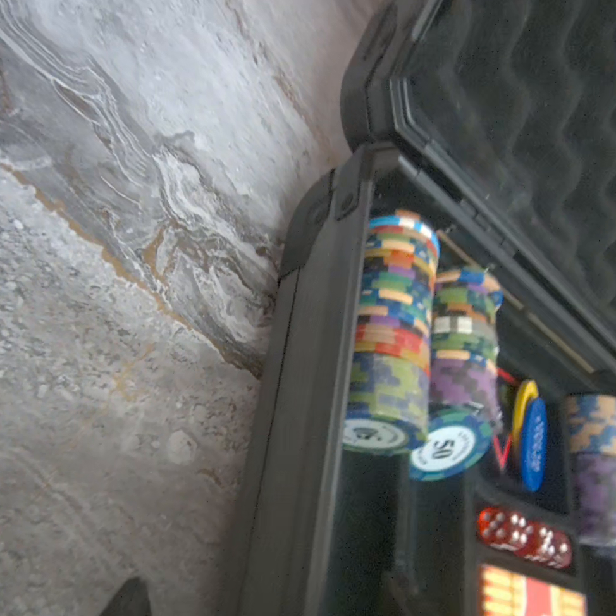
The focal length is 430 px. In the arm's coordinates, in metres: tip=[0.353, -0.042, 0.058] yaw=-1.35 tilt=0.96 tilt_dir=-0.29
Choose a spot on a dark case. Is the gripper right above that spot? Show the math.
Dark case: at (607, 121)
Spot straight below the gripper: (181, 571)
Error right in the picture: about 0.176 m
Error up in the picture: about 0.190 m
Picture right, in the arm's axes = (cos(yaw), sin(yaw)) = (cos(-1.35), sin(-1.35)) = (0.219, -0.976)
Picture up, in the arm's axes = (-sin(yaw), cos(yaw)) = (0.976, 0.219)
Move = error right * picture right + error up * picture up = 0.176 * (0.219, -0.976) + 0.190 * (0.976, 0.219) = (0.224, -0.130) m
New position = tip + move = (0.353, -0.042) + (0.224, -0.130) = (0.577, -0.172) m
Length of the move = sqrt(0.224^2 + (-0.130)^2) = 0.259 m
Lined up (within 0.02 m)? 0.259 >= 0.02, so no
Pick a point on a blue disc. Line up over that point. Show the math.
Blue disc: at (535, 413)
Spot straight below the gripper: (181, 571)
Error right in the picture: about 0.189 m
Error up in the picture: about 0.062 m
Picture right, in the arm's axes = (cos(yaw), sin(yaw)) = (cos(-1.35), sin(-1.35)) = (0.219, -0.976)
Picture up, in the arm's axes = (-sin(yaw), cos(yaw)) = (0.976, 0.219)
Move = error right * picture right + error up * picture up = 0.189 * (0.219, -0.976) + 0.062 * (0.976, 0.219) = (0.102, -0.171) m
New position = tip + move = (0.353, -0.042) + (0.102, -0.171) = (0.455, -0.213) m
Length of the move = sqrt(0.102^2 + (-0.171)^2) = 0.199 m
Lined up before moving (within 0.02 m)? 0.199 >= 0.02, so no
